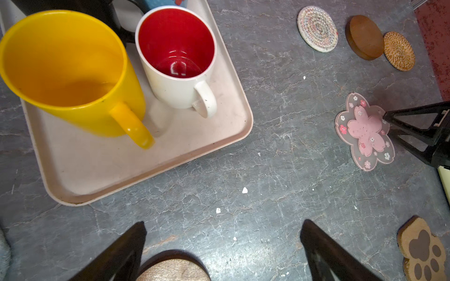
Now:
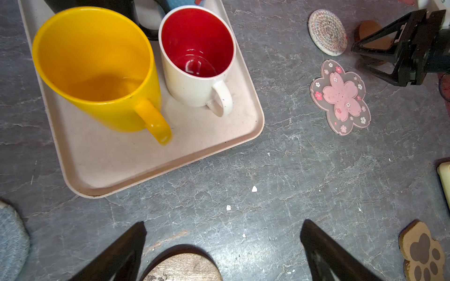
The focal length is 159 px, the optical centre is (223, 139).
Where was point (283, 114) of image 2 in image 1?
[273, 113]
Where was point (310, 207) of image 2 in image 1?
[303, 207]
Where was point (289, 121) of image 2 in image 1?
[280, 120]
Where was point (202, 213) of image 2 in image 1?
[190, 217]
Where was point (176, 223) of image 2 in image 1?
[163, 228]
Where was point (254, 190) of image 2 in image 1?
[245, 191]
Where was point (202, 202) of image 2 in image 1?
[191, 206]
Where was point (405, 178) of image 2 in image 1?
[401, 174]
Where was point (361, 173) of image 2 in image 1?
[356, 170]
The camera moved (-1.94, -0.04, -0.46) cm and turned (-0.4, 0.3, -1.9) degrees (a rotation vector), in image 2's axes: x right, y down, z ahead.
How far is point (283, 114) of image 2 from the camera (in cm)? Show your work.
In image 1: (273, 113)
Lens distortion: small
Without the rotation = (273, 113) rotated by (0.4, -0.3, 1.9) degrees = (273, 114)
Disparity in x = 273 − 283 = -10 px
Pixels from centre = 273 − 223 = 50 px
Depth = (focal length × move right − pixels from centre × move ahead) ÷ disparity = (159 × (-1.94) − 50 × (-0.46)) ÷ (-10) = (-308.46 − (-23)) ÷ (-10) = -285.46 ÷ (-10) = 28.5 cm
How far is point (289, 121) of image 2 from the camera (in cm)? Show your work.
In image 1: (280, 120)
Lens distortion: small
Without the rotation = (280, 120) rotated by (0.4, -0.3, 1.9) degrees = (280, 121)
Disparity in x = 280 − 289 = -9 px, too small to triangulate
Depth by eye ≈ 28.8 cm
